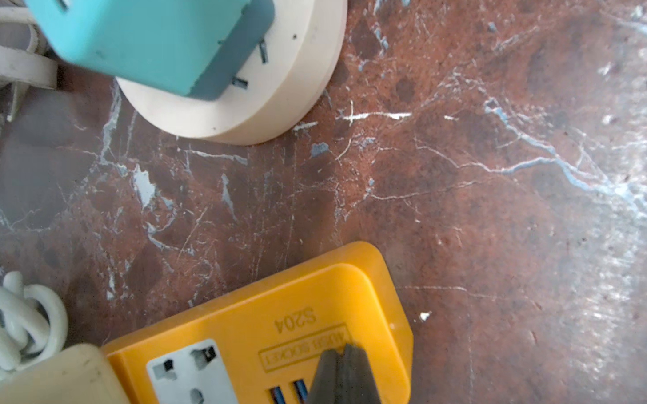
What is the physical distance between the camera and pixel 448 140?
10.9cm

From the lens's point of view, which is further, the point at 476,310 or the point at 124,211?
the point at 124,211

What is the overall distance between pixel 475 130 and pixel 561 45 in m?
0.036

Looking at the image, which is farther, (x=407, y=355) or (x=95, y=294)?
(x=95, y=294)

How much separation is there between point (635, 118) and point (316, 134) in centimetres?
10.9

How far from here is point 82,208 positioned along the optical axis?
0.195 m

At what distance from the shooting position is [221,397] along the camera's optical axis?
0.369ft

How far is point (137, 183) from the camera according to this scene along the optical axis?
174 millimetres

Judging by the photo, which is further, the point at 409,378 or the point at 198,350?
the point at 198,350

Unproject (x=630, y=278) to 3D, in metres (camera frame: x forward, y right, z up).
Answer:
(0.090, 0.100, -0.023)

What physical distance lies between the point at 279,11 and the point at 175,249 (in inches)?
4.96

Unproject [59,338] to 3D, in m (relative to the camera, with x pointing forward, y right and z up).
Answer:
(0.178, -0.146, -0.071)

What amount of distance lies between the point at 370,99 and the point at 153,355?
4.90 inches

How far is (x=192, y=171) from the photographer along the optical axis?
0.158m

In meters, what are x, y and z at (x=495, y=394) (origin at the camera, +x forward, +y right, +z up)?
(0.110, 0.066, -0.068)

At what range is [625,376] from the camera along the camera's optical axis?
9.3cm

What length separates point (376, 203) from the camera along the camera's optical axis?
0.122 meters

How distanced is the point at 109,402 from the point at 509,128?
0.544ft

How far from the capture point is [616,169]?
89mm

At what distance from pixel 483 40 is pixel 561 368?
4.43 inches

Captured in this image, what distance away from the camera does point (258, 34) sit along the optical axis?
0.323 ft
